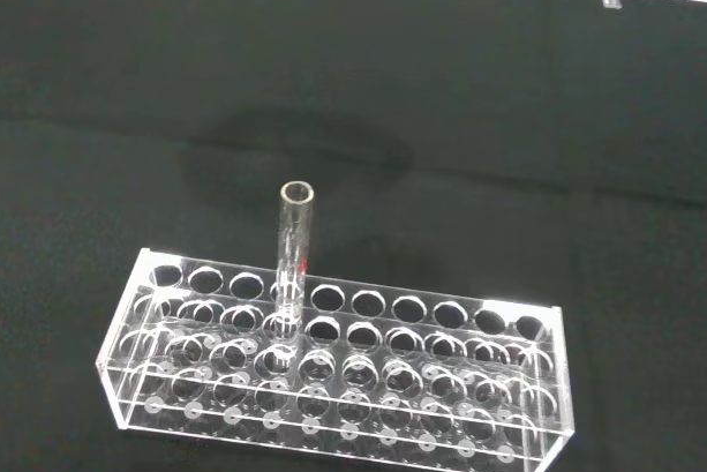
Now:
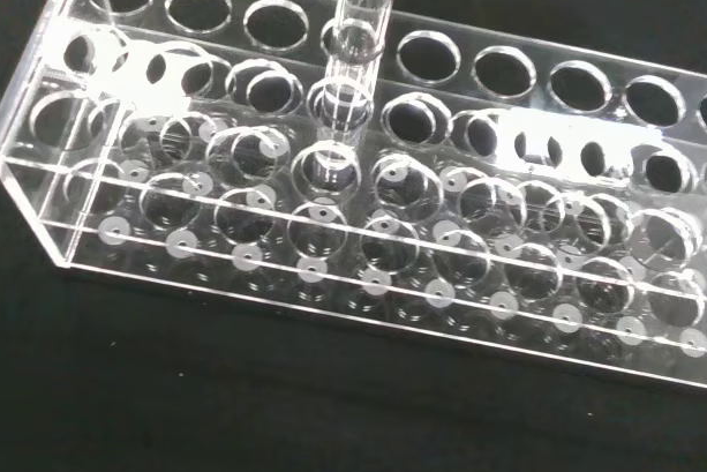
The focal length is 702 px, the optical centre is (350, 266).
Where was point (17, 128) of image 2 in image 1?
[113, 350]
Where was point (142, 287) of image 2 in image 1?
[169, 438]
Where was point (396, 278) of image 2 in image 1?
[321, 421]
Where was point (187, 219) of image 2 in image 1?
[197, 394]
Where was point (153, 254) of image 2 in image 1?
[177, 417]
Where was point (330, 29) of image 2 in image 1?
[275, 287]
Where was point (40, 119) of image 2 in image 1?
[123, 345]
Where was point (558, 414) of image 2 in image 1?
out of view
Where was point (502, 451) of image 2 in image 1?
out of view
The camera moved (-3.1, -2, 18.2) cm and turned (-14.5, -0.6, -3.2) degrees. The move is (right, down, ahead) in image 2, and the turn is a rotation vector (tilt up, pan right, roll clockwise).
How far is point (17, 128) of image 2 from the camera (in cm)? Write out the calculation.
Match in image 1: (113, 350)
Lens distortion: small
With the camera's turn undone = (113, 350) rotated by (14.5, 0.6, 3.2) degrees = (121, 158)
Shift in x = 121 - 17 = 104 px
Pixels from centre = 121 - 350 = -229 px
Depth = (focal length * move right - pixels from centre * move ahead) / shift = (702 * (-3.1) - (-229) * 18.2) / 104 = (-2176.2 - (-4167.8)) / 104 = 1991.6 / 104 = 19.1 cm
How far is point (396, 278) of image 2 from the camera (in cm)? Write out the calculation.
Match in image 1: (321, 421)
Lens distortion: small
With the camera's turn undone = (321, 421) rotated by (14.5, 0.6, 3.2) degrees = (325, 239)
Shift in x = 325 - 396 = -71 px
Pixels from centre = 325 - 350 = -25 px
Depth = (focal length * move right - pixels from centre * move ahead) / shift = (702 * (-3.1) - (-25) * 18.2) / (-71) = (-2176.2 - (-455)) / (-71) = -1721.2 / (-71) = 24.2 cm
